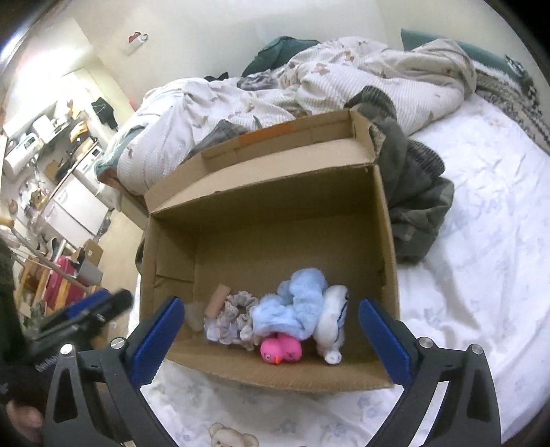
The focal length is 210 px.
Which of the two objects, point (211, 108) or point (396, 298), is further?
point (211, 108)

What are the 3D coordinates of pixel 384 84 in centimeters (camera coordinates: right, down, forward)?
(27.2, -37.5, 36.0)

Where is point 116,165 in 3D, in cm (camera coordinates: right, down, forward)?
(-43.6, -20.3, 44.1)

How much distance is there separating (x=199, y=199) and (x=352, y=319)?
0.221 m

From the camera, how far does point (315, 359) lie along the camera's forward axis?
0.202 metres

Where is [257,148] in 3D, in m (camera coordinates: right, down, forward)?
(-0.028, -0.159, 0.351)

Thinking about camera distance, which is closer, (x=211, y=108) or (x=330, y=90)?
(x=330, y=90)

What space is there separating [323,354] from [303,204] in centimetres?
16.7

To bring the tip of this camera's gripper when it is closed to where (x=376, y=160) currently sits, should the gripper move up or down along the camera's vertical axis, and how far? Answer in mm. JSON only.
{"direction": "up", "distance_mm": 103}

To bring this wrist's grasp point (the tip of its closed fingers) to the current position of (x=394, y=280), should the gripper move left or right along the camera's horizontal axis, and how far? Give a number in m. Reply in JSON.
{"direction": "right", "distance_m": 0.086}

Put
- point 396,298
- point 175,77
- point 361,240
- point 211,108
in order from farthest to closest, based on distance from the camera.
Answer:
1. point 175,77
2. point 211,108
3. point 361,240
4. point 396,298

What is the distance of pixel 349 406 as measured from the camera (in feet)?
0.557

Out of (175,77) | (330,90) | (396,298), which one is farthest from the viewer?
(175,77)

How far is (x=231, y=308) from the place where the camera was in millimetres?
263

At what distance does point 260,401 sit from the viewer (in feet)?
0.671

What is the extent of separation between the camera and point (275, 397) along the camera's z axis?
0.203 m

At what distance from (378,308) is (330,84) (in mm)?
431

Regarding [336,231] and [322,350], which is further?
[336,231]

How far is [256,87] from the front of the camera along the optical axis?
808 mm

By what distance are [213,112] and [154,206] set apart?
0.384 metres

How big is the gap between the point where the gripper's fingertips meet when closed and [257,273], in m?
0.157

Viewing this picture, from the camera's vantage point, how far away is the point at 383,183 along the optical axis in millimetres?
223

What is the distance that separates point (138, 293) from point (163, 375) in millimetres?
215

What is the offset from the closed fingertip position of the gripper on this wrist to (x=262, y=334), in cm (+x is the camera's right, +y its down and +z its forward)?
(-1.2, 6.0, 6.8)

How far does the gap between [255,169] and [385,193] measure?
165mm

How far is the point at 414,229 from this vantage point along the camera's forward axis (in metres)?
0.210

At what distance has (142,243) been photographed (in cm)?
34.0
